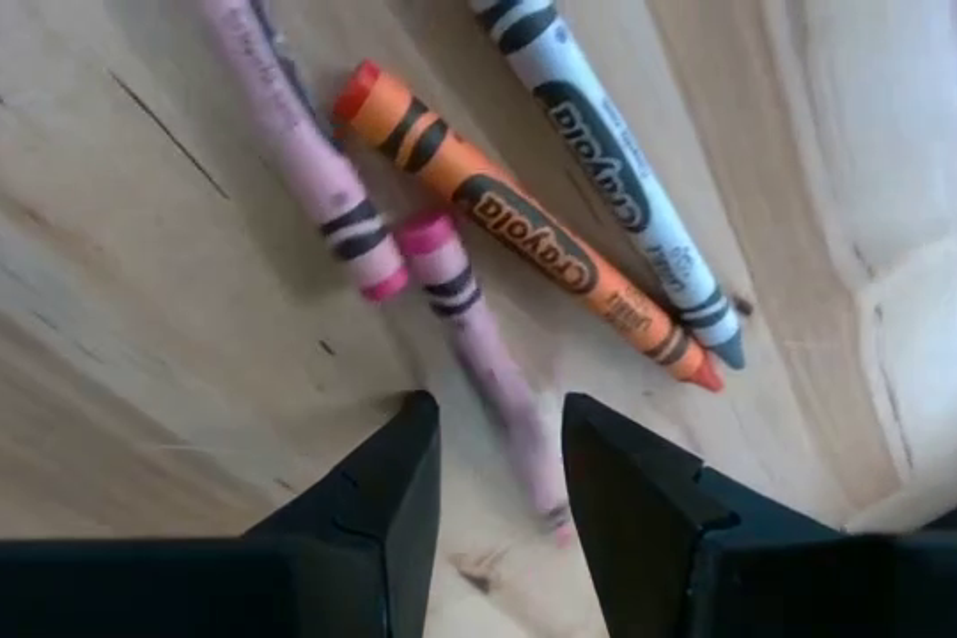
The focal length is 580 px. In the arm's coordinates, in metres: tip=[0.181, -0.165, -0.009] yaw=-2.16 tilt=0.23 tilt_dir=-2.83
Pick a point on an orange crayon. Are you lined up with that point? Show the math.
Orange crayon: at (527, 227)
Going straight down, the gripper lands at: (502, 402)
Offset right in the picture ≈ 0.001 m
Offset up in the picture ≈ 0.039 m
Picture right, in the arm's axes = (cos(yaw), sin(yaw)) = (cos(-2.16), sin(-2.16)) = (-0.556, -0.831)
Picture up, in the arm's axes = (-sin(yaw), cos(yaw)) = (0.831, -0.556)
Move = offset right · picture right + offset up · picture up = 0.001 · (-0.556, -0.831) + 0.039 · (0.831, -0.556) = (0.032, -0.023) m
Target = tip + move = (0.181, -0.165) + (0.032, -0.023) = (0.213, -0.188) m
Length of the move = √(0.032² + (-0.023)²) = 0.039 m
Lined up (within 0.02 m)? 0.039 ≥ 0.02, so no
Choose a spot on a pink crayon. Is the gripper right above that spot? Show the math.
Pink crayon: at (479, 346)
Going straight down, the gripper lands at: (502, 402)
Offset right in the picture ≈ -0.006 m
Offset up in the picture ≈ 0.014 m
Picture right, in the arm's axes = (cos(yaw), sin(yaw)) = (cos(-2.16), sin(-2.16)) = (-0.556, -0.831)
Picture up, in the arm's axes = (-sin(yaw), cos(yaw)) = (0.831, -0.556)
Move = offset right · picture right + offset up · picture up = -0.006 · (-0.556, -0.831) + 0.014 · (0.831, -0.556) = (0.015, -0.003) m
Target = tip + move = (0.181, -0.165) + (0.015, -0.003) = (0.196, -0.168) m
Length of the move = √(0.015² + (-0.003)²) = 0.015 m
Lined up (within 0.02 m)? 0.015 < 0.02, so yes
